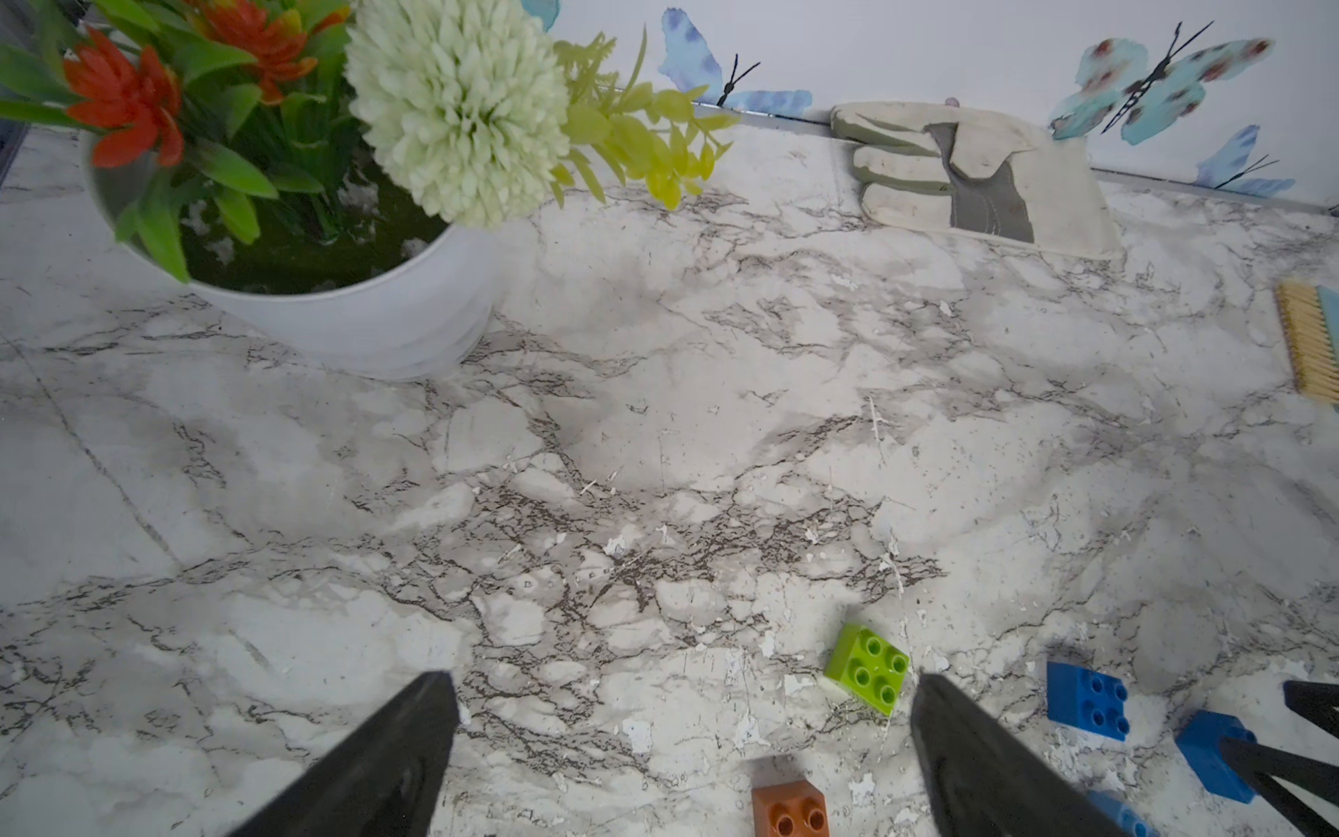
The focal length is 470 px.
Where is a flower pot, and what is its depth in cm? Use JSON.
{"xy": [397, 326], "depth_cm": 18.9}
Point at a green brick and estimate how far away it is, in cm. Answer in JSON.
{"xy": [867, 664], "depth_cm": 25.0}
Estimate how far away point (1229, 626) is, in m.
0.32
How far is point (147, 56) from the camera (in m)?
0.12
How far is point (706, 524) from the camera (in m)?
0.28
